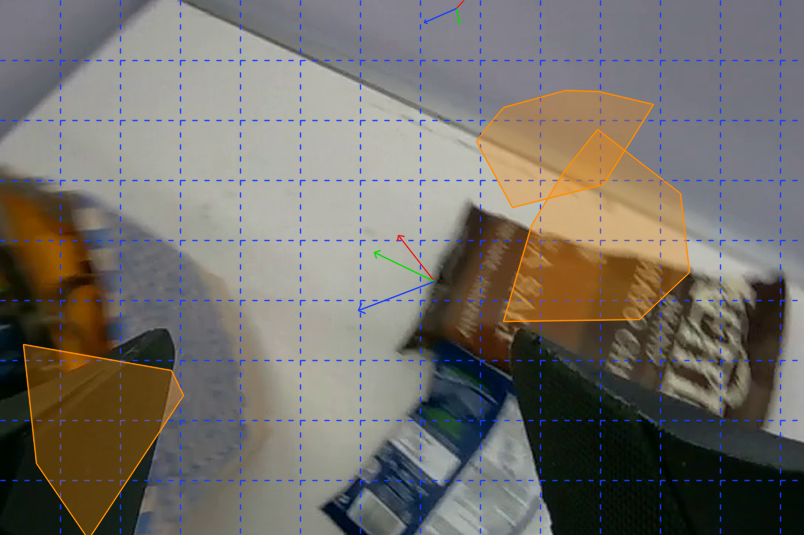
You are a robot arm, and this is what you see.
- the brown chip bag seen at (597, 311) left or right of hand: right
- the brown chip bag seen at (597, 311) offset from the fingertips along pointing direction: 17.5 centimetres
